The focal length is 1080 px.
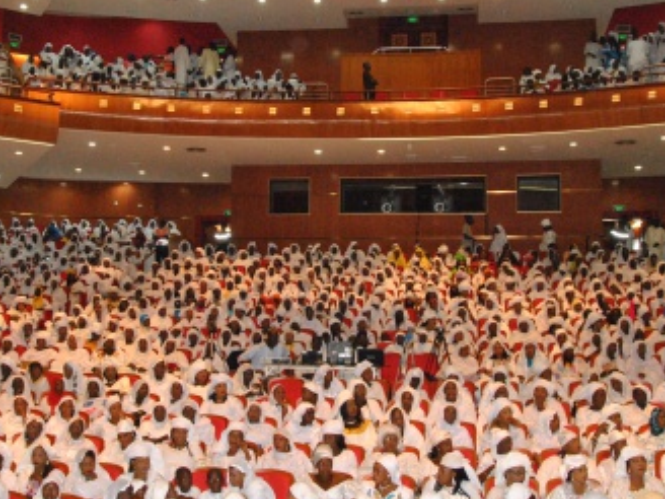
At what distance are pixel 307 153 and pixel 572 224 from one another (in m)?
5.56

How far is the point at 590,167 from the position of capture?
22.0 metres

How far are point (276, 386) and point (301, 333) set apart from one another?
361 centimetres

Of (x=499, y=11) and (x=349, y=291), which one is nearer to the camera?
(x=349, y=291)

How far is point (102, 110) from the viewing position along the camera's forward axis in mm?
19667

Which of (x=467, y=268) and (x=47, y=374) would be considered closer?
(x=47, y=374)

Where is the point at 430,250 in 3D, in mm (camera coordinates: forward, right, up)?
(22143, 2018, -18)

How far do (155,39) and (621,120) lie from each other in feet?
35.4

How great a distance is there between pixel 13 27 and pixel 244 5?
5.22 metres

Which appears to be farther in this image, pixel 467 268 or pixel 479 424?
pixel 467 268

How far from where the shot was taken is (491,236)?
21.9m

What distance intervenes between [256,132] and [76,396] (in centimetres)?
1066

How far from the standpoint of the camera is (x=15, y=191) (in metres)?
24.4

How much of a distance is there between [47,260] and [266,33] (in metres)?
8.67

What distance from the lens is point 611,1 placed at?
73.2 ft

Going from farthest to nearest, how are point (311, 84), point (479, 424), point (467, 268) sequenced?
point (311, 84) > point (467, 268) > point (479, 424)

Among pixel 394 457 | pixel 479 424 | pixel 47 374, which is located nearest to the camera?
pixel 394 457

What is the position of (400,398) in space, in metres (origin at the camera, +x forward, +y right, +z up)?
(9.36, 0.59, -1.29)

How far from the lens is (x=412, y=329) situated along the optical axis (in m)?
13.2

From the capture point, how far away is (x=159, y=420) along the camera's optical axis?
29.1 feet

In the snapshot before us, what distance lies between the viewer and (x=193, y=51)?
24488mm

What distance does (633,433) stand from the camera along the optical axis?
332 inches

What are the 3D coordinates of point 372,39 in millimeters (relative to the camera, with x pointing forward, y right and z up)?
(23973, 885, 4700)
